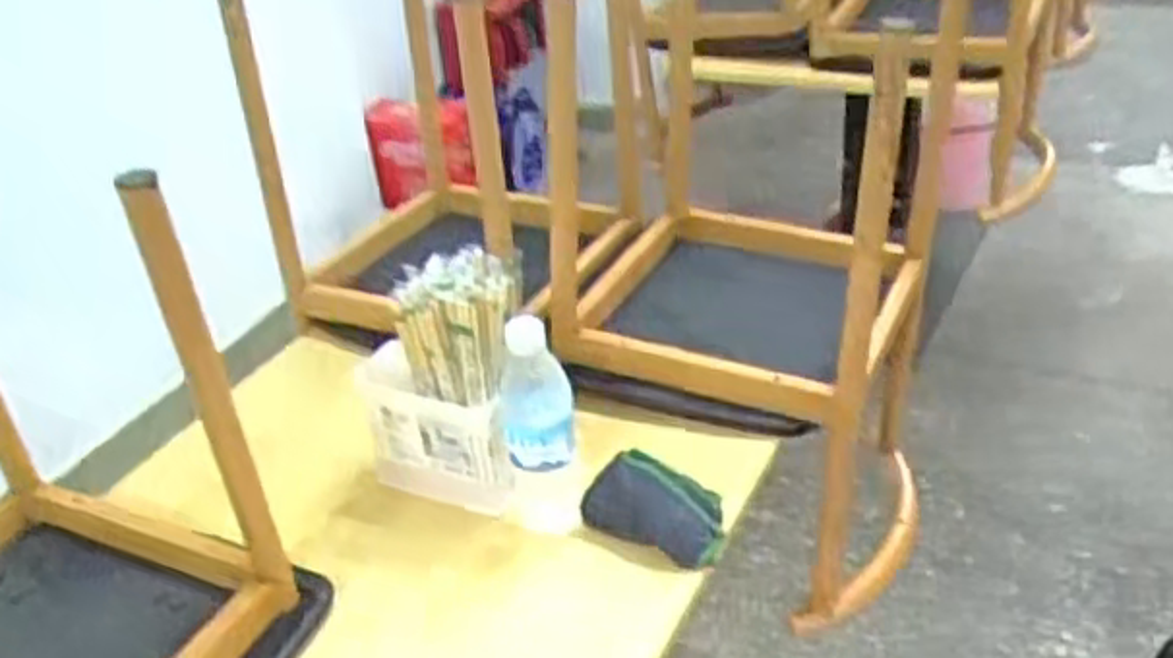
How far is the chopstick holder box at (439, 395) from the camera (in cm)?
101.2
